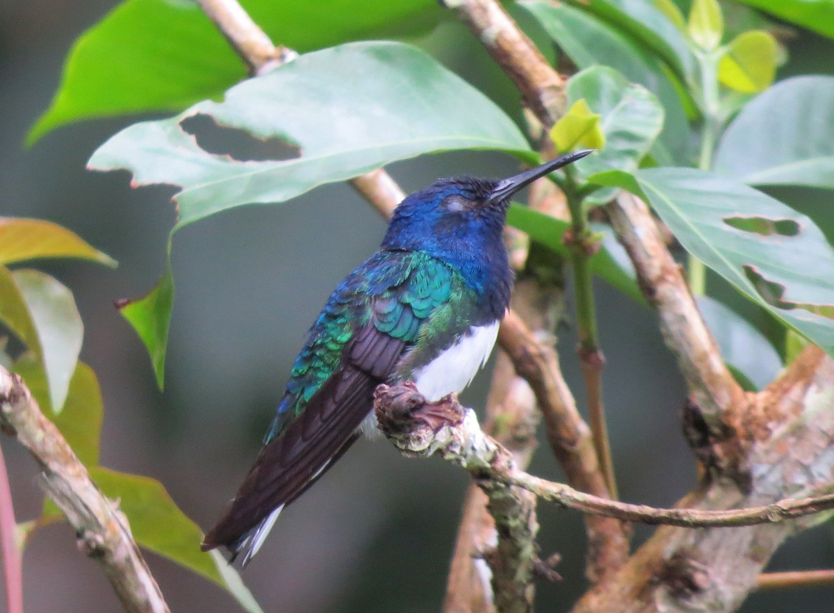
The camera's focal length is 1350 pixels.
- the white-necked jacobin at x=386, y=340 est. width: 3.2 cm.
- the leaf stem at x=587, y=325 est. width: 0.4 cm.
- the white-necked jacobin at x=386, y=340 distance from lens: 26.7 cm.
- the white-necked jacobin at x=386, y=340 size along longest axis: 11.0 cm.
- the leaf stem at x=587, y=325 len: 6.3 cm.
